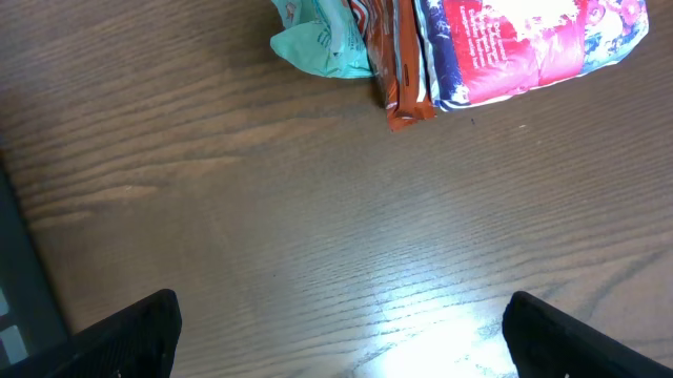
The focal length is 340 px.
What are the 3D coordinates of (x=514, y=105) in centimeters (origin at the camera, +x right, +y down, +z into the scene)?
(13.5, -6.4, 26.0)

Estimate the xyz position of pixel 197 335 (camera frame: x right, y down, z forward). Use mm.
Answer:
(-118, 122, 284)

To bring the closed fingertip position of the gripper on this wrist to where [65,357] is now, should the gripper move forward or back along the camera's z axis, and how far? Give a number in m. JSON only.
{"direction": "back", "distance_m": 0.034}

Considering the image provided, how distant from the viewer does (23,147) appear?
0.281m

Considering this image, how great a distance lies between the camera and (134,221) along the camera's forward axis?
0.280 m

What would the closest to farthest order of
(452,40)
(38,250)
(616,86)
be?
(452,40), (616,86), (38,250)

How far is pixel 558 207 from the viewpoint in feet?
0.862

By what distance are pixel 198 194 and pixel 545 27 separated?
270mm

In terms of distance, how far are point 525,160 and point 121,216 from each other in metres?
0.327

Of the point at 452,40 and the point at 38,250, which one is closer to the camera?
the point at 452,40

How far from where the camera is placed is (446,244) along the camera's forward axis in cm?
26.9

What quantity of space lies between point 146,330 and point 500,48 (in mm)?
229

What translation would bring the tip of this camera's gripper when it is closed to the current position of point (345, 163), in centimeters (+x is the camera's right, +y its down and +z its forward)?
(0.6, -5.4, 17.4)

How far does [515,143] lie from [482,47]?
0.087 metres

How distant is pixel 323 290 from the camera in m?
0.276

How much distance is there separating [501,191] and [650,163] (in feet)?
0.373

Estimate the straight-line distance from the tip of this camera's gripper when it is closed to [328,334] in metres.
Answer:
0.202

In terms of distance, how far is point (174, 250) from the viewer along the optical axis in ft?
0.919

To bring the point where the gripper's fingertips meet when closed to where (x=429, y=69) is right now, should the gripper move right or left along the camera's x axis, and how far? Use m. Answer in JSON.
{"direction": "right", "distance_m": 0.061}

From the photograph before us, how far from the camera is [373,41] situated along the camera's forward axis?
9.41 inches

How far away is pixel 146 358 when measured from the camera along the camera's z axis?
0.084 metres

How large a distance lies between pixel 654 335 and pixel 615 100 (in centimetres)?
18.6

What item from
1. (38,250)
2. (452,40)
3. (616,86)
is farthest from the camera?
(38,250)

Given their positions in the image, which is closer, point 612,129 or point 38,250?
point 612,129

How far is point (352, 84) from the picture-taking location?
0.868ft

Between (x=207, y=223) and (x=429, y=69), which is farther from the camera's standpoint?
(x=207, y=223)

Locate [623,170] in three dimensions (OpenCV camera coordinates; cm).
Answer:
(21.8, -1.5, 25.9)
